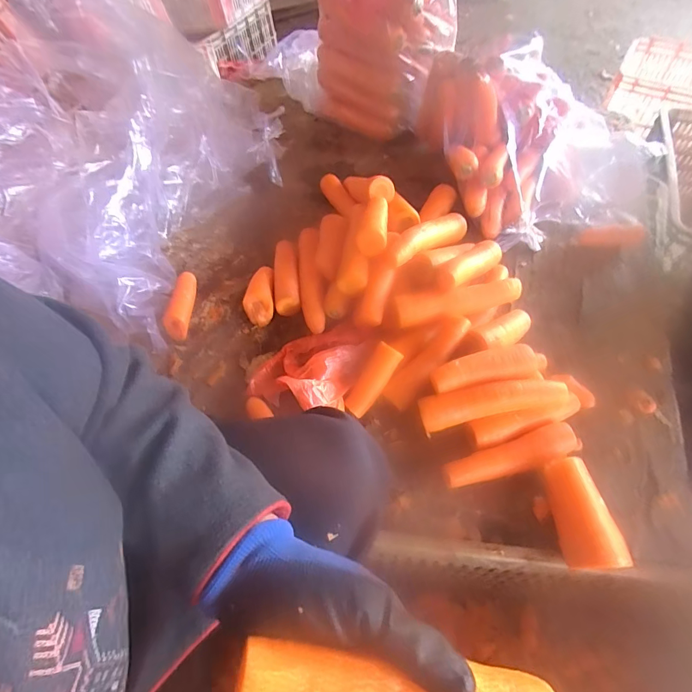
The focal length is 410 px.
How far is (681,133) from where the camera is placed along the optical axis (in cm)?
107.4

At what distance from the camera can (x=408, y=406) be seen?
52.7cm

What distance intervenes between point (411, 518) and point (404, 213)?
45.2cm

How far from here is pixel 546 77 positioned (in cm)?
72.5

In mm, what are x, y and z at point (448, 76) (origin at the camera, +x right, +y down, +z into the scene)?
(182, -476, 728)

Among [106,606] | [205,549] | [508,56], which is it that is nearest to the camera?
[106,606]

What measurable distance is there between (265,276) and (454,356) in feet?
1.06

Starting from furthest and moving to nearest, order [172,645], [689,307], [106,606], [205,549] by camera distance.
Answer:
[689,307] → [172,645] → [205,549] → [106,606]

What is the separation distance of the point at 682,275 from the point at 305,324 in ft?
2.46

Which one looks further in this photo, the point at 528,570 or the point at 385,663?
the point at 528,570

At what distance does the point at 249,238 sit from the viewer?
0.73 m

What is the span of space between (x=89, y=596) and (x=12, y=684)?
1.52 inches

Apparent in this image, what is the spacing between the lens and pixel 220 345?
61.4 cm

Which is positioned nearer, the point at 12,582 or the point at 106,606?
the point at 12,582

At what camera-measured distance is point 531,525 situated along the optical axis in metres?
0.47

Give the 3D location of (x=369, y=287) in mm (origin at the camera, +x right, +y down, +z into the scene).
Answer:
(33, -82, 584)

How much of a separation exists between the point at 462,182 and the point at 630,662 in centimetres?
76.8

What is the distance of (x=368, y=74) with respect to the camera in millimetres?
852

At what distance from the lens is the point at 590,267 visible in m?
0.69

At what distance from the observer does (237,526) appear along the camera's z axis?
252 millimetres

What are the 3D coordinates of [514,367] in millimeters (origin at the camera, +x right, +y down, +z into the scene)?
(207, 26, 504)

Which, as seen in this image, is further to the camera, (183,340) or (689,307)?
(689,307)

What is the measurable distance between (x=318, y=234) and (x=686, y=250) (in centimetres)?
70.3
